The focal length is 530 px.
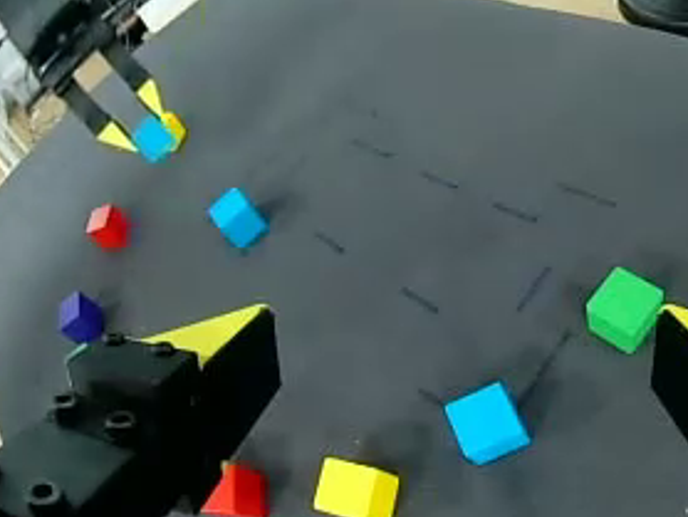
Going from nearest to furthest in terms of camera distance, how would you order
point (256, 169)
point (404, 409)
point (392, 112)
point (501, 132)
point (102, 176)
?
point (404, 409) < point (501, 132) < point (392, 112) < point (256, 169) < point (102, 176)

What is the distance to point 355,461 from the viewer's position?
0.951ft

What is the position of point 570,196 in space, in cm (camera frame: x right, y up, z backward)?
(14.6, 3.7, -31.5)

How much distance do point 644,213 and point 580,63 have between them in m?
0.162

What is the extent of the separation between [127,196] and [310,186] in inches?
9.71

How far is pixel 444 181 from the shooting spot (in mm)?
369

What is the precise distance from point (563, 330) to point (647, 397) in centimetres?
6.2

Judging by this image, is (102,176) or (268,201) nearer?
(268,201)

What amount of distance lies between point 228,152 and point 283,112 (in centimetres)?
6.7

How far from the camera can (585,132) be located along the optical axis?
334mm

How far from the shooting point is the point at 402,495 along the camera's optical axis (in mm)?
267

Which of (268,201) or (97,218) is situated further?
(97,218)

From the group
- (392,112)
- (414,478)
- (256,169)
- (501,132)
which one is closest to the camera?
(414,478)

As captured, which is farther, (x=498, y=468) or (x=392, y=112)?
(x=392, y=112)

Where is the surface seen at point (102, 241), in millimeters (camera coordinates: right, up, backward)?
(-245, 4, -491)

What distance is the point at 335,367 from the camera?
0.329m

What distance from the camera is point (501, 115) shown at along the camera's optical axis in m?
0.379

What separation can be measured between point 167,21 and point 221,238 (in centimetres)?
239.9

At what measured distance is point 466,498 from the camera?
0.823ft

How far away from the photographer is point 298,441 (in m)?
0.312

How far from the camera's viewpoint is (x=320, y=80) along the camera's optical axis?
0.507 m

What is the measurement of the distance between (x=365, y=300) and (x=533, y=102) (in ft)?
0.651

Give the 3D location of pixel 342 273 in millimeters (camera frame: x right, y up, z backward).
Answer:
(-1, -10, -365)
